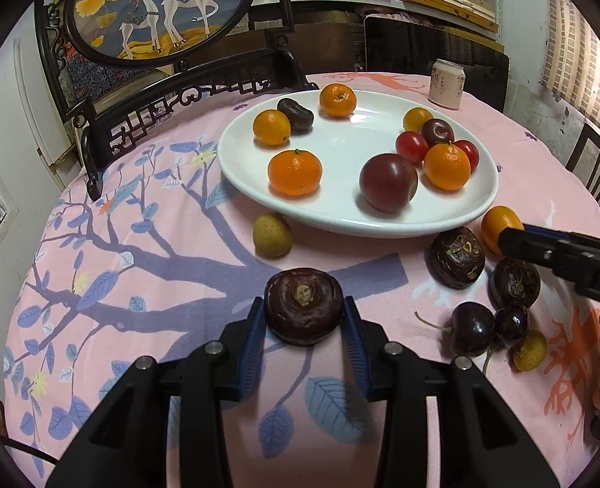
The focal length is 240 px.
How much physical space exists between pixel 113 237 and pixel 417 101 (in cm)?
48.9

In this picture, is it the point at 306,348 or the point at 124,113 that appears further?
the point at 124,113

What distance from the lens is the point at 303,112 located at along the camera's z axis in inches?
8.95

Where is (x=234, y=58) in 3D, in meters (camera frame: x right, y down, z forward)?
(-0.108, -0.301, 0.293)

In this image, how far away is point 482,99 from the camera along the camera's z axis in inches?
43.01

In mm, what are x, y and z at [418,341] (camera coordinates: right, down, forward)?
(64, 53, 111)

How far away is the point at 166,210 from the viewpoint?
0.193 meters

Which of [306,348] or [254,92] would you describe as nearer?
[306,348]

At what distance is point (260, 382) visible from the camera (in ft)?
0.343

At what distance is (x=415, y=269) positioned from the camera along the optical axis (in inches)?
5.46

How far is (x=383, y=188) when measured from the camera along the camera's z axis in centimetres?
13.7

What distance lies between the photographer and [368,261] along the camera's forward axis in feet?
0.477

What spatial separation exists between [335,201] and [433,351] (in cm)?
12.0

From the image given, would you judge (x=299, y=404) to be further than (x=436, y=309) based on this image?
No

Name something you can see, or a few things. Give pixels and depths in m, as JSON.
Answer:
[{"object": "white oval plate", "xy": [342, 224], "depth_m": 0.118}, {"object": "dark purple flat fruit", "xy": [303, 305], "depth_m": 0.110}]

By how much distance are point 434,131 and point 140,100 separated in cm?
38.9

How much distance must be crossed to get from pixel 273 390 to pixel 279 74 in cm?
45.7

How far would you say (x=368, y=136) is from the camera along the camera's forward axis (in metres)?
0.236
